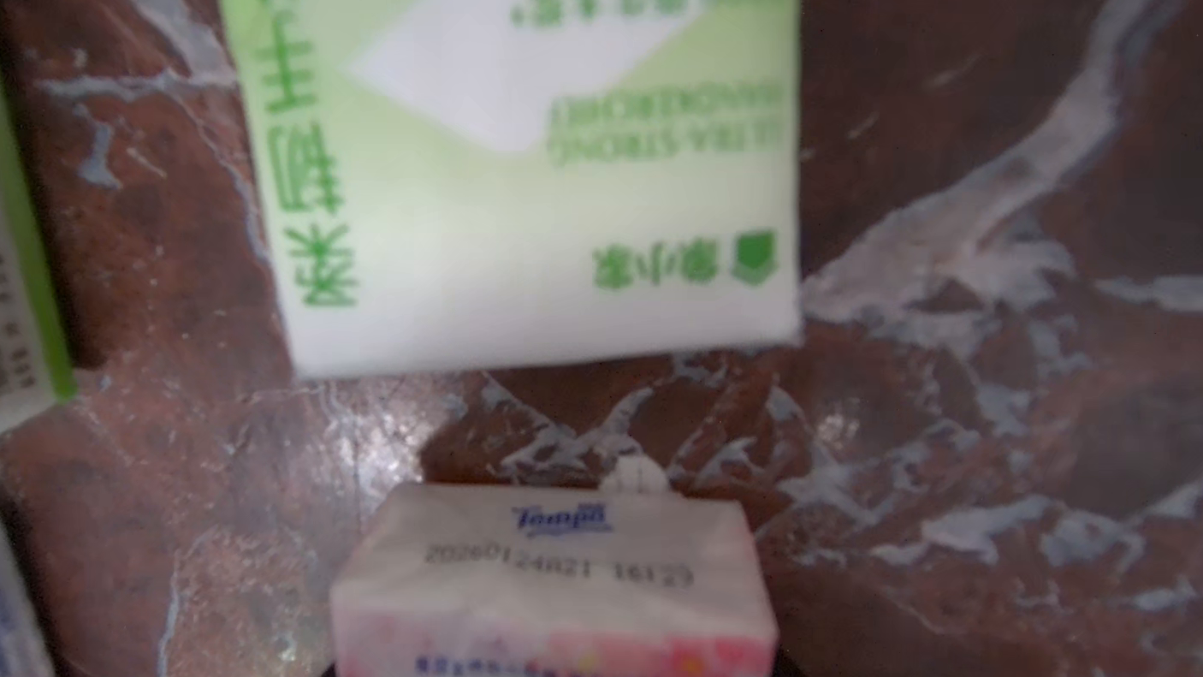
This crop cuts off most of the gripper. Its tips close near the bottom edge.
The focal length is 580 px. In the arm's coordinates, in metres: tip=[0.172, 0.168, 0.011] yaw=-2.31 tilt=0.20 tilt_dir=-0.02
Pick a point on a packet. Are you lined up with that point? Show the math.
Packet: at (557, 667)
Where the gripper would land: (562, 667)
Offset right in the image ≈ 0.003 m
Offset up in the image ≈ 0.024 m
Image right, in the arm's axes = (cos(yaw), sin(yaw)) = (cos(-2.31), sin(-2.31)) = (-0.674, -0.739)
Image up, in the arm's axes = (-sin(yaw), cos(yaw)) = (0.739, -0.674)
Move = offset right * image right + offset up * image up = 0.003 * (-0.674, -0.739) + 0.024 * (0.739, -0.674) = (0.016, -0.018) m
Target = tip + move = (0.172, 0.168) + (0.016, -0.018) = (0.188, 0.150) m
Distance to move = sqrt(0.016^2 + (-0.018)^2) = 0.024 m
Lined up (within 0.02 m)? 0.024 >= 0.02, so no
